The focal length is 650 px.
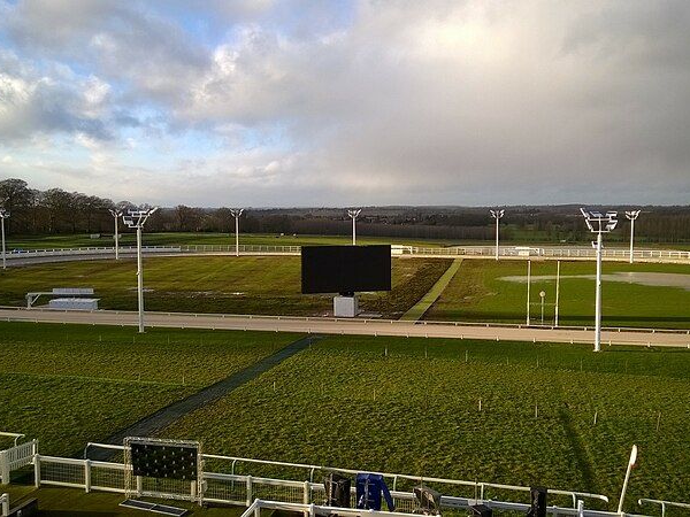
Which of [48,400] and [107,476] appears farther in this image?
[48,400]

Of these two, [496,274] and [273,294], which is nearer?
[273,294]

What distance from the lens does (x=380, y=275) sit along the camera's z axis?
5205cm

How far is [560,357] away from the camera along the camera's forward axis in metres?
36.2

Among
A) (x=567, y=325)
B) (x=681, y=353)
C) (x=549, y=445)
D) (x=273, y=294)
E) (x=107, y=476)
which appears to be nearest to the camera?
(x=107, y=476)

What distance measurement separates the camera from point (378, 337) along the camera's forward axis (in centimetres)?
4263

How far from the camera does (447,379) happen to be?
31.0 metres

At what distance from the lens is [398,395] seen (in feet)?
92.3

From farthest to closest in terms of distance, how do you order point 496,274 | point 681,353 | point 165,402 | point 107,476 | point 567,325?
point 496,274 > point 567,325 > point 681,353 > point 165,402 > point 107,476

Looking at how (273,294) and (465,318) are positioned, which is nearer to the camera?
(465,318)

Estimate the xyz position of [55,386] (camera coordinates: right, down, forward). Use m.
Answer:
(-12.94, 5.75, 29.86)

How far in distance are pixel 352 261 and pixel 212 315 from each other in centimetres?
1189

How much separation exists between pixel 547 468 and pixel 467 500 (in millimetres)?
6391

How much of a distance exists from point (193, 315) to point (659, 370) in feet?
111

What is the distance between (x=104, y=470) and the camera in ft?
60.2

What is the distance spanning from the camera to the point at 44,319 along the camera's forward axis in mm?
50068

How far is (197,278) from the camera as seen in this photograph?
246 ft

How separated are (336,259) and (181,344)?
50.7 ft

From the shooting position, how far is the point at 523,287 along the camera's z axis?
215 feet

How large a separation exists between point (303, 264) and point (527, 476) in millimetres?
33296

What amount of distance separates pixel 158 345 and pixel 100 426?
15829mm

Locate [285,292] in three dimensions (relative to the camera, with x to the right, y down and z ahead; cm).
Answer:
(-583, 337, 6499)

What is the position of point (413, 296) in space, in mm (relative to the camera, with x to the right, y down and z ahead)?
(6490, 3656, 61560)
